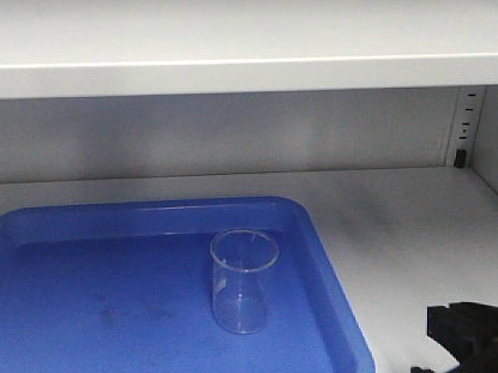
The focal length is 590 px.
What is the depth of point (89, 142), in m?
0.740
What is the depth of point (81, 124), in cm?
72.7
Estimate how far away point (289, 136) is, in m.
0.758
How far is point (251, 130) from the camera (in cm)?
75.2
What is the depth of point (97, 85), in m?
0.321
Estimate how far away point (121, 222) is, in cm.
63.1
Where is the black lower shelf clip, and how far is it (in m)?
(461, 154), 0.782 m
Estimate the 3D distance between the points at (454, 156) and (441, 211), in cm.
12.5
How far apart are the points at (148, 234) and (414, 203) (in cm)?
32.3
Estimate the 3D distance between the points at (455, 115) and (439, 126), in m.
0.024
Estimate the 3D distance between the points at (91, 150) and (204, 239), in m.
0.202
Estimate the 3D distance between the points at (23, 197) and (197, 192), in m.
0.210
